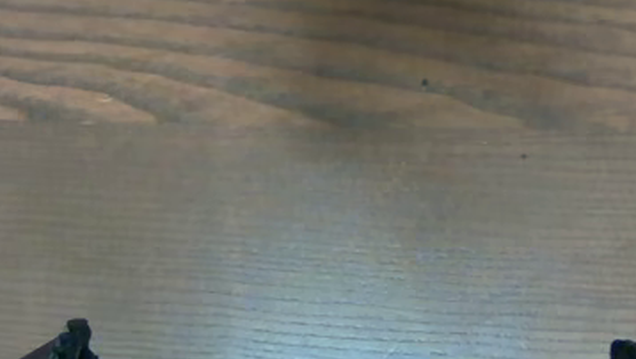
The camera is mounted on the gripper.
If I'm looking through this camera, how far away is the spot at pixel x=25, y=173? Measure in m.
Approximately 0.264 m.
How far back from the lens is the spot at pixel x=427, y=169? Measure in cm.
Approximately 24.5 cm.
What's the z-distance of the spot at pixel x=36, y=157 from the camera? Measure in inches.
Approximately 10.4 in.
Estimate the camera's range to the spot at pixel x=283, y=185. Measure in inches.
Approximately 9.9 in.
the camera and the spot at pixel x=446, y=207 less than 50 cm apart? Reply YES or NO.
YES.
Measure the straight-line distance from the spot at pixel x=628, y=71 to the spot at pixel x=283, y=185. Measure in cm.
Approximately 15.6 cm.
